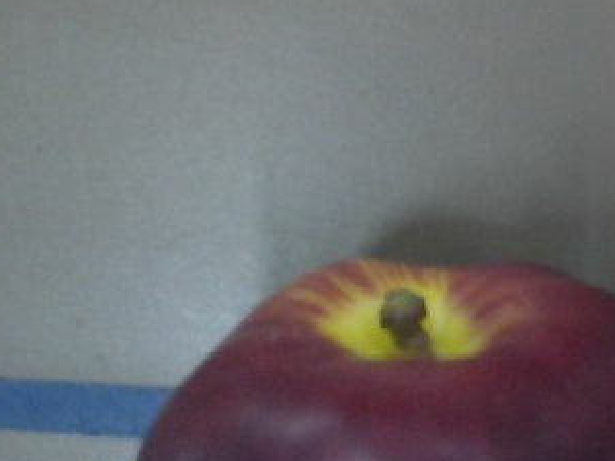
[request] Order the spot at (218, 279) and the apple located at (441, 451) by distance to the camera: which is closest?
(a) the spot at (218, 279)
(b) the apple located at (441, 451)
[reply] b
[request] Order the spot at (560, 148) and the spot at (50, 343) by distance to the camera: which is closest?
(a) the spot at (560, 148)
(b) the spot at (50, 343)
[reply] a
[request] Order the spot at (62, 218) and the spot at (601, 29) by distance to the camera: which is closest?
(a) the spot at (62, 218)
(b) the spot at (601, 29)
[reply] b
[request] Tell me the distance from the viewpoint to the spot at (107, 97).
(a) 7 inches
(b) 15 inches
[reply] a
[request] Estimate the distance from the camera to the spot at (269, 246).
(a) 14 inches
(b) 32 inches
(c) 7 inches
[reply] c
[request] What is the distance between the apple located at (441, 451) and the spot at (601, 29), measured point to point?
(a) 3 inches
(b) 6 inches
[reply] a
